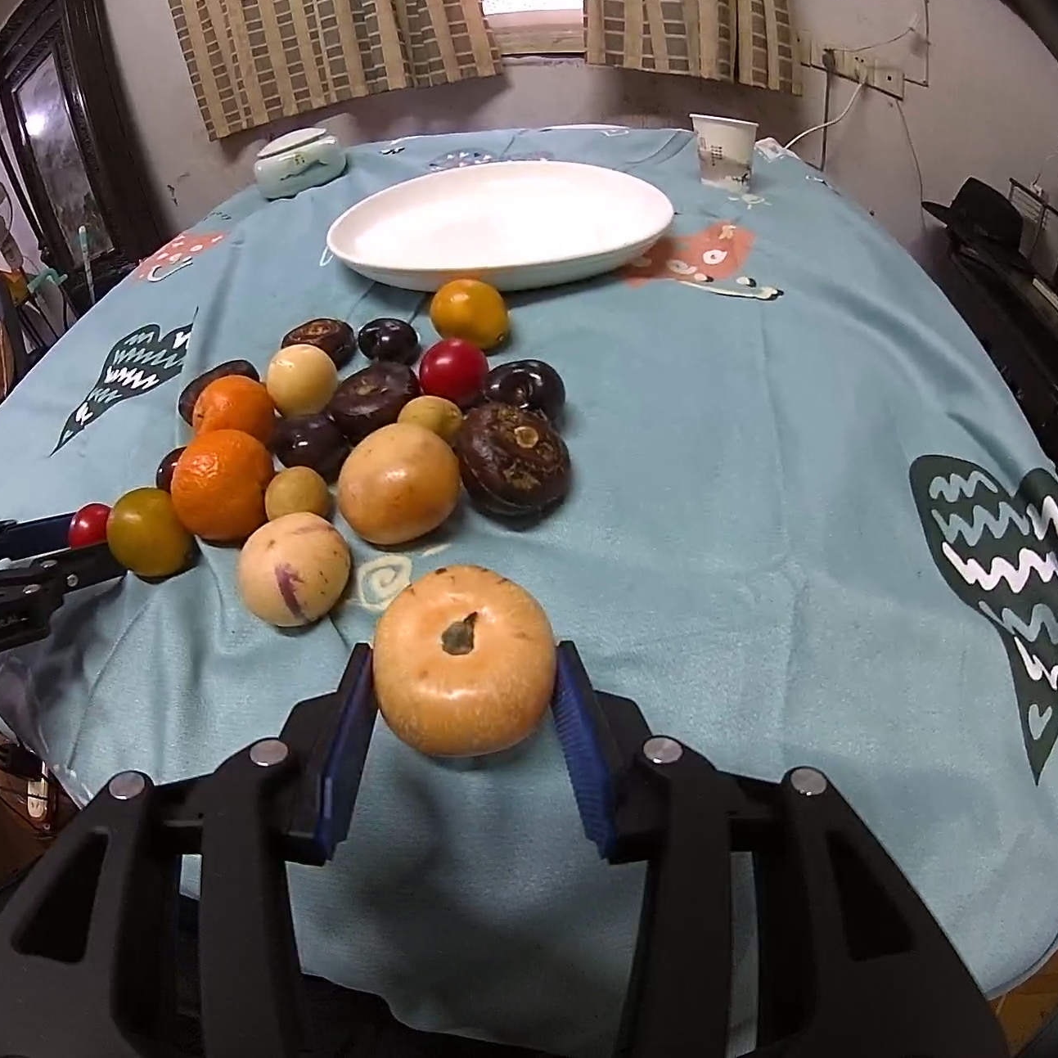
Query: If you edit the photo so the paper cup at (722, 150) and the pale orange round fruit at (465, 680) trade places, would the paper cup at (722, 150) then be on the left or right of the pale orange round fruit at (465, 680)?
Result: left
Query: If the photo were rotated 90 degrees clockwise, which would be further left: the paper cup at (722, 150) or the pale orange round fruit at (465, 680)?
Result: the pale orange round fruit
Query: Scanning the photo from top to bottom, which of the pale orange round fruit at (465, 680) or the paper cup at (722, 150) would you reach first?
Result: the paper cup
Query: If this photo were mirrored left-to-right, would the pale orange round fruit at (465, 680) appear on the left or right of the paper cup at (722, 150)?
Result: right
